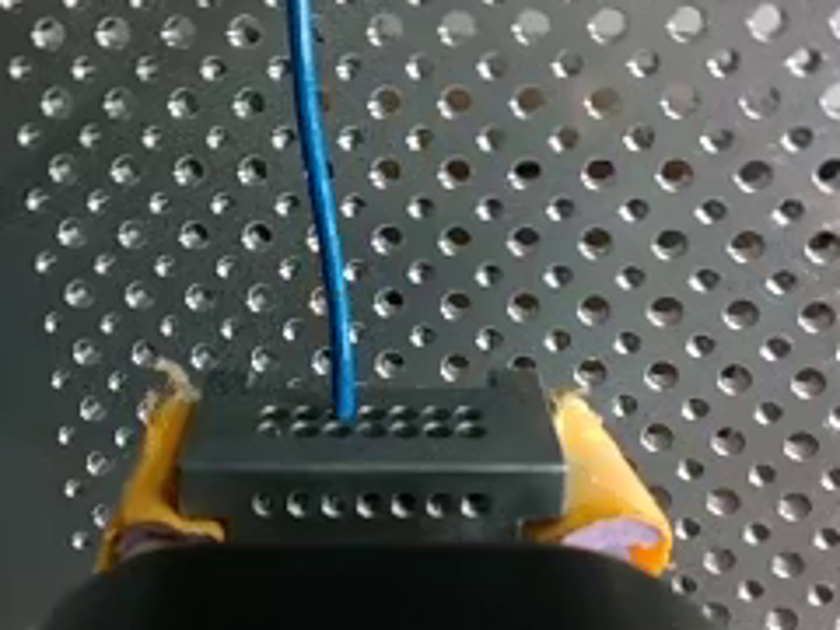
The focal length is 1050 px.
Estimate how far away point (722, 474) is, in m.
0.315
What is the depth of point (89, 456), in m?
0.354
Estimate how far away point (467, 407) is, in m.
0.122
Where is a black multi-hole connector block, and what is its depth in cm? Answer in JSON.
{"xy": [439, 470], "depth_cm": 11.0}
